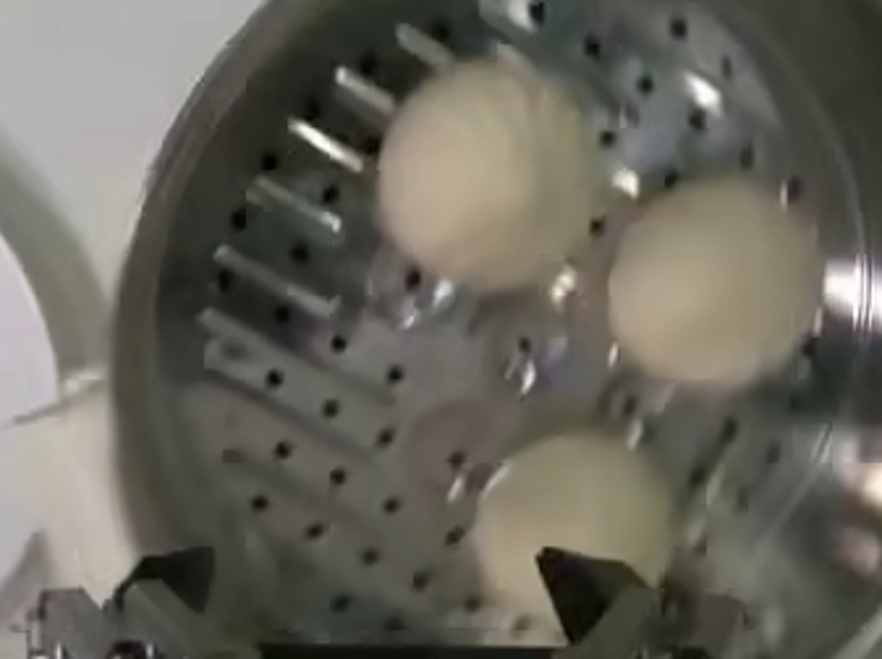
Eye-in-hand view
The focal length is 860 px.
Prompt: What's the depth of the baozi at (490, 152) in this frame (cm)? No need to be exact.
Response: roughly 26 cm

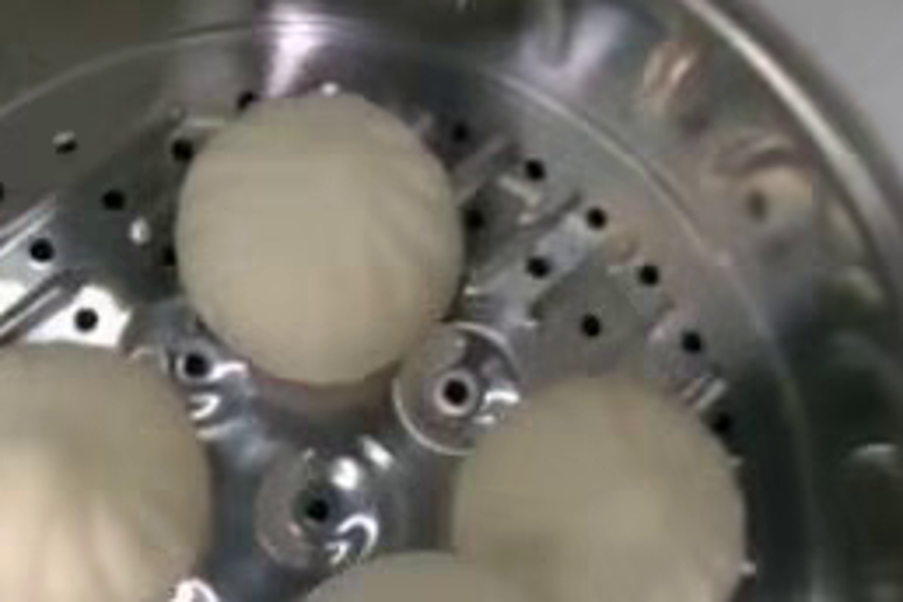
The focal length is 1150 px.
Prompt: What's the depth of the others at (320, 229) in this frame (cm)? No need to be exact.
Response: roughly 28 cm

